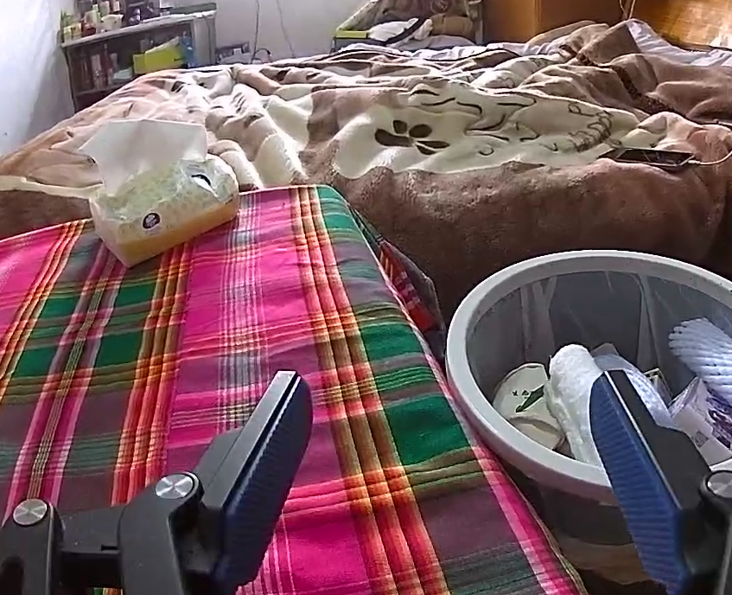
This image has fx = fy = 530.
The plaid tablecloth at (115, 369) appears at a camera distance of 337 mm.
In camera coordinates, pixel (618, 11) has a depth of 1802 mm.
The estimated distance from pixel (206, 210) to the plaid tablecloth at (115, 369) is 193 mm.
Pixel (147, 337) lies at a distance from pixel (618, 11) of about 2227 mm.
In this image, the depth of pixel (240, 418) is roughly 296 mm.
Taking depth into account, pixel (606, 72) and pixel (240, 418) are 1271 mm apart.
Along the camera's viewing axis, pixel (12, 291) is 432 mm out.
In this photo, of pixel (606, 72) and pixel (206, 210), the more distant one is pixel (606, 72).
